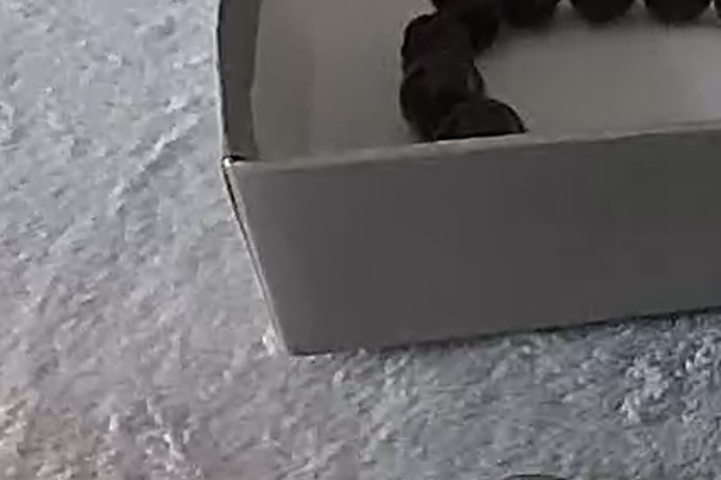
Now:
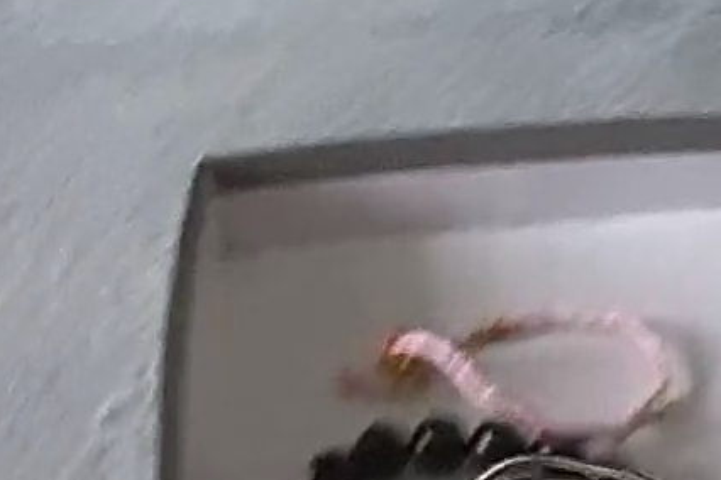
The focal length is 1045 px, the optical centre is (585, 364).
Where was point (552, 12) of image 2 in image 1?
out of view
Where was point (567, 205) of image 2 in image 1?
out of view
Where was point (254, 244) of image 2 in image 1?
out of view
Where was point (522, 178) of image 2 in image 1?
out of view
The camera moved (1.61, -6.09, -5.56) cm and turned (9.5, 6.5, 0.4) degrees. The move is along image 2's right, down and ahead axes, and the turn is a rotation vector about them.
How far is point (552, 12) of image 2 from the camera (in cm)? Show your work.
Same point in image 1: out of view, so can't triangulate
Depth by eye: about 49.1 cm
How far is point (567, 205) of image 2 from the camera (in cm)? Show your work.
Same point in image 1: out of view, so can't triangulate
Depth by eye: about 34.1 cm
